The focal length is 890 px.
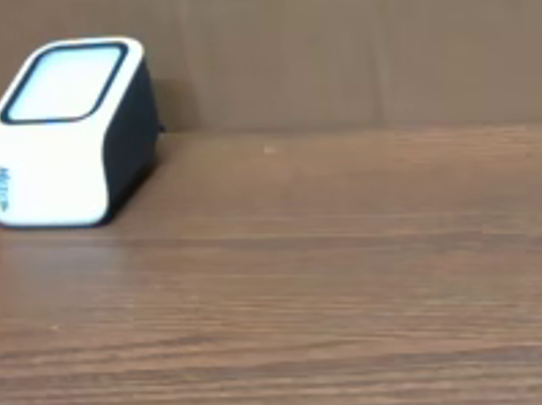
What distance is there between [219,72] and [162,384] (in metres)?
0.314

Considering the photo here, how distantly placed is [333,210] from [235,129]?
17.5cm

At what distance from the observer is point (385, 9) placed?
2.003 feet

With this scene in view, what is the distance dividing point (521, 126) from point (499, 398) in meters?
0.287

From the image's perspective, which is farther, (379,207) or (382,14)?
(382,14)

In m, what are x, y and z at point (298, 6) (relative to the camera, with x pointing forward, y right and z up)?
(0.632, 0.021, 0.141)

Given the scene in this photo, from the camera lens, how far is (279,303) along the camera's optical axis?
46.6cm

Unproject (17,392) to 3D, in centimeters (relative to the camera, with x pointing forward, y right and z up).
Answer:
(44.2, -11.8, -9.0)

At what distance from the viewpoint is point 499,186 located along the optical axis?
1.755 ft

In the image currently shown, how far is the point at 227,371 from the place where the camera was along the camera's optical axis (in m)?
0.425

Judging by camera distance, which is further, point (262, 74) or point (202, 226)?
point (262, 74)

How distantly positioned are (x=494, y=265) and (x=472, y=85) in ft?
0.640

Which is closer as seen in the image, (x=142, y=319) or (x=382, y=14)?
(x=142, y=319)

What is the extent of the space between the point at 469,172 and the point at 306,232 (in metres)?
0.117

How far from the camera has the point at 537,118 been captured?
2.002ft

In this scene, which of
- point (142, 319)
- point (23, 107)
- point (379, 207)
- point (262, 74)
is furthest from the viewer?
point (262, 74)

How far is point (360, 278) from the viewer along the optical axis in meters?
0.473

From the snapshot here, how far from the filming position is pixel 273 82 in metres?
0.668

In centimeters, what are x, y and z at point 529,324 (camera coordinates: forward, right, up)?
(41.0, 12.3, -5.8)

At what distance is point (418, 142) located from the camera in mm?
615

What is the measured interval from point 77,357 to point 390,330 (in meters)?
0.157

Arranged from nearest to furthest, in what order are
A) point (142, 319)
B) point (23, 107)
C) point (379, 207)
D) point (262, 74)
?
point (142, 319) < point (379, 207) < point (23, 107) < point (262, 74)

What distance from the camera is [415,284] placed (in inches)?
18.11
